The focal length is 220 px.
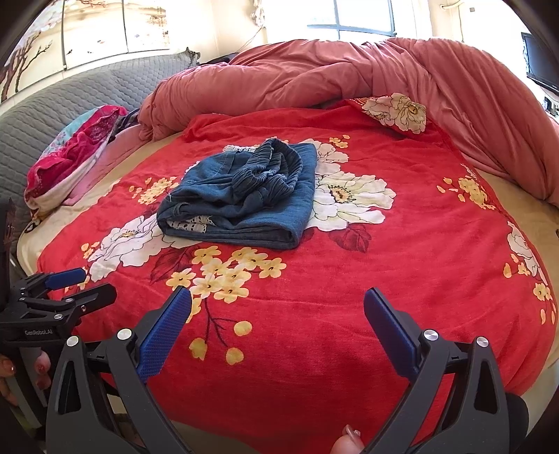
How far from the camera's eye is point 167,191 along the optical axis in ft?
1.154

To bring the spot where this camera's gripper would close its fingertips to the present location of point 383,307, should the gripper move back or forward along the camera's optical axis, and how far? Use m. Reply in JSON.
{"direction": "back", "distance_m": 0.042}

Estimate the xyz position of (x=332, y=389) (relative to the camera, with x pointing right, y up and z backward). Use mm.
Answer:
(33, -98, -102)

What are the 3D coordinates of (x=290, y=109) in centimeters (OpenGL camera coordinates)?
(3.5, 33.8, -53.3)

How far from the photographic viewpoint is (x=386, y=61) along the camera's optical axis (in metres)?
0.387

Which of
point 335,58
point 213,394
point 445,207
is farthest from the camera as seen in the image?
point 335,58

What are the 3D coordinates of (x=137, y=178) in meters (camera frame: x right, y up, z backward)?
(-0.328, 0.121, -0.415)

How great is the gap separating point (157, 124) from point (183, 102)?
0.190 metres

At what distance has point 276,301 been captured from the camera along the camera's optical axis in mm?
155

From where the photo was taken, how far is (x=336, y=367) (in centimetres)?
10.9

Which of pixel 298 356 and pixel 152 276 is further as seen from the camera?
pixel 152 276

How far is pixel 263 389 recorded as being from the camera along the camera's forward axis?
110mm

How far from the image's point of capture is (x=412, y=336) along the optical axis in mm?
65

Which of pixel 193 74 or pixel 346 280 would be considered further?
pixel 193 74

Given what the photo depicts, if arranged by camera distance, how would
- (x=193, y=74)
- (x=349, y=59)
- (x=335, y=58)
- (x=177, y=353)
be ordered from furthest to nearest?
(x=193, y=74) → (x=335, y=58) → (x=349, y=59) → (x=177, y=353)

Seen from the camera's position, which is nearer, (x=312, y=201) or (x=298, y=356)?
(x=298, y=356)

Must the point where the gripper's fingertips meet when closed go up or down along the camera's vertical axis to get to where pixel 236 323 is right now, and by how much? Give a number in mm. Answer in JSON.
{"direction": "down", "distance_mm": 31}

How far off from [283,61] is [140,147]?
0.697 m

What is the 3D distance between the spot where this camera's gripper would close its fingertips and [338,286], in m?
0.056

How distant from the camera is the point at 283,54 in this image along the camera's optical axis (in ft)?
1.912

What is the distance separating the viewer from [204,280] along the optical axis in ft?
0.588

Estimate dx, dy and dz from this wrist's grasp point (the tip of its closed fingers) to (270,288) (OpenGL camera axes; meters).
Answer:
(-0.007, -0.010, -0.036)

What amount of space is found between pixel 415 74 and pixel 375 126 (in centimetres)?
22.3

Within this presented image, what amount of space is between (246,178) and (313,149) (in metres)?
0.163

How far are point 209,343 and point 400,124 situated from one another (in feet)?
1.691

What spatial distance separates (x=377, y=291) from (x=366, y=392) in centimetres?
6.9

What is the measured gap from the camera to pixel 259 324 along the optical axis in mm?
139
